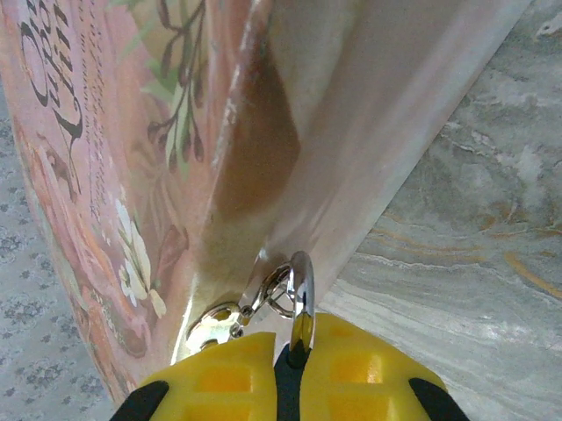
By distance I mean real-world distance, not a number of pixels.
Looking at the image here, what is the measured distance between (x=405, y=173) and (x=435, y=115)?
0.076 feet

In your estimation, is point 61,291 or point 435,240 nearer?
point 435,240

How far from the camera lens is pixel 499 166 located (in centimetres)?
9.7

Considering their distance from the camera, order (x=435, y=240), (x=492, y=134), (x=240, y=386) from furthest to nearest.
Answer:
(x=435, y=240) → (x=492, y=134) → (x=240, y=386)

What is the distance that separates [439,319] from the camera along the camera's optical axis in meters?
0.124

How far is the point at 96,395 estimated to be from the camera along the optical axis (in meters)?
0.617

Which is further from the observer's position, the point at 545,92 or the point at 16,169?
the point at 16,169

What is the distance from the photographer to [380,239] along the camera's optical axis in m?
0.134

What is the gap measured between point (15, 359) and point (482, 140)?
71.6cm

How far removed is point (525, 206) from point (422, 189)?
30mm

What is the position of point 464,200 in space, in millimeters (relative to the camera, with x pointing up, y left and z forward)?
(3, -57, 107)

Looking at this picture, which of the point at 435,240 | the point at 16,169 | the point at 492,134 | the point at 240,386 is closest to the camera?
the point at 240,386

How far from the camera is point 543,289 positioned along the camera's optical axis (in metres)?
0.097

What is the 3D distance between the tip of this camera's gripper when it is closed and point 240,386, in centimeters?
2.7

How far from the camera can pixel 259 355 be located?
0.073 metres

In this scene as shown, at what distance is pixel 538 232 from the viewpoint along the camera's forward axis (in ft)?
0.310

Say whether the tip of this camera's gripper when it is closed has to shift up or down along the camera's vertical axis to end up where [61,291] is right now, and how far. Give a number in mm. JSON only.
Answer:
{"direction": "down", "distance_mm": 108}

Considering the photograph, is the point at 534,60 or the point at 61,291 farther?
the point at 61,291

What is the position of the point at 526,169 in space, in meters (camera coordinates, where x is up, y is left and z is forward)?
(0.011, -0.067, 0.093)

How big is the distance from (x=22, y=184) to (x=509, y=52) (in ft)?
2.290

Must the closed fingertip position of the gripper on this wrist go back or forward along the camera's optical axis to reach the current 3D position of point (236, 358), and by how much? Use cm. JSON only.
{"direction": "back", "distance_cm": 2.2}

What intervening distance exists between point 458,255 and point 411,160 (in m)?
0.035

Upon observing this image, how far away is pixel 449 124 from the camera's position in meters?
0.104

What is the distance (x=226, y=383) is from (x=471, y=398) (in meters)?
0.100

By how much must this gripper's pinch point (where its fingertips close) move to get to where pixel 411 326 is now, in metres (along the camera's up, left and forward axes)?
(-0.010, -0.049, 0.040)

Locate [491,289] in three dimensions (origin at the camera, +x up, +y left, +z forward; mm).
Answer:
(-25, -66, 108)

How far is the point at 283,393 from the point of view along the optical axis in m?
0.065
